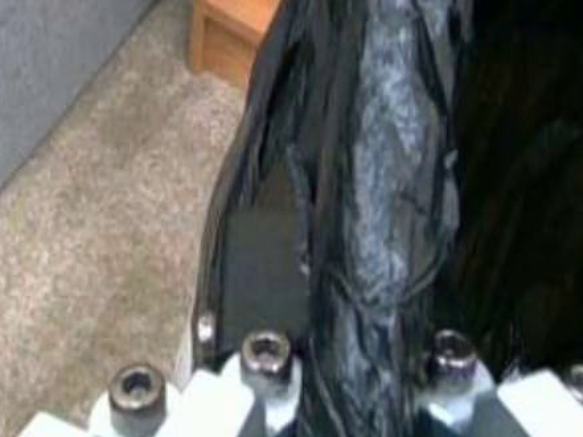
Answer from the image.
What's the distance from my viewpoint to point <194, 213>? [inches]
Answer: Approximately 22.5 inches.
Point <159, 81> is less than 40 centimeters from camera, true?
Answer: no
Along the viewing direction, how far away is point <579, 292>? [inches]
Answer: 9.7 inches or so.
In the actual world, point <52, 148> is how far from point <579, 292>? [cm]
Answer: 46.2 centimeters or so.
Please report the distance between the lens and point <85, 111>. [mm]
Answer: Looks like 605 millimeters.
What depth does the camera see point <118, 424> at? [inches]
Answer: It's about 3.6 inches away.
